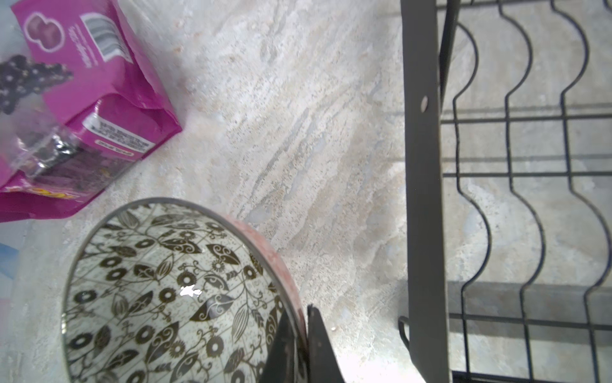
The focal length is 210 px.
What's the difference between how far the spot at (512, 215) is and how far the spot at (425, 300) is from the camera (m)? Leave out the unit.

0.047

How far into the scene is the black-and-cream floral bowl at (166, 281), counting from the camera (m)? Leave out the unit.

0.130

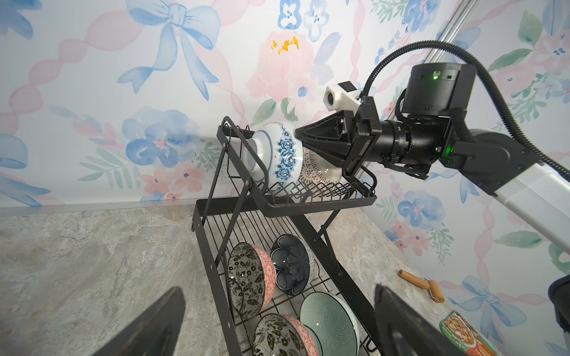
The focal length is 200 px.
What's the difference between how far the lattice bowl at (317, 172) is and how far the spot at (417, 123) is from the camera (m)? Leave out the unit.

0.098

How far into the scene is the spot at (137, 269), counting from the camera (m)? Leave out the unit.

0.359

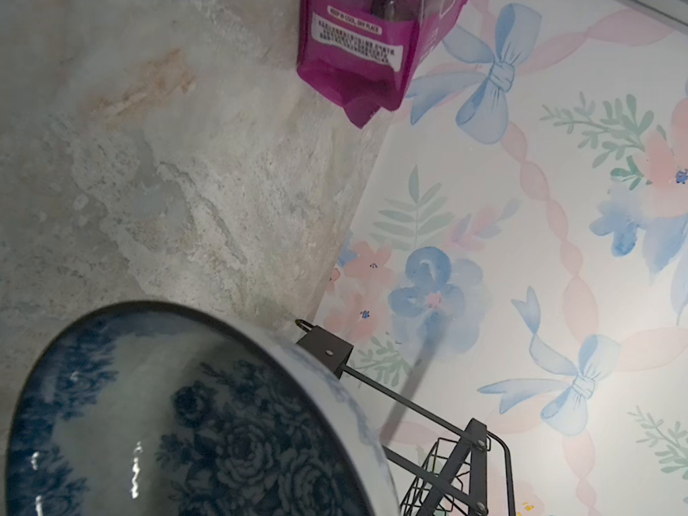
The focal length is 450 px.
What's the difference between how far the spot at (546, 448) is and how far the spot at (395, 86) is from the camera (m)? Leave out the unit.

0.330

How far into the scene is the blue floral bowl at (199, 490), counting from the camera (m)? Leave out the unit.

0.139

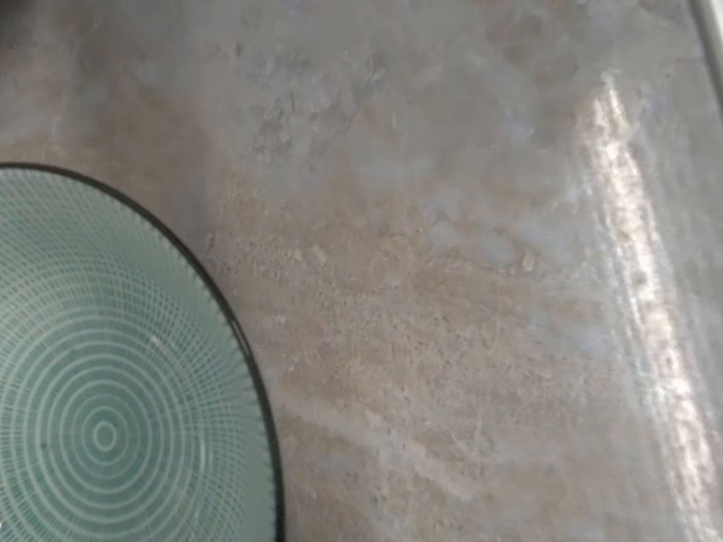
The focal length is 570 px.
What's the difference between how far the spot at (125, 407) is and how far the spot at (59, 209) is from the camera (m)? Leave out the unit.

0.044

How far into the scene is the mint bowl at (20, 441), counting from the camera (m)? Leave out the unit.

0.141

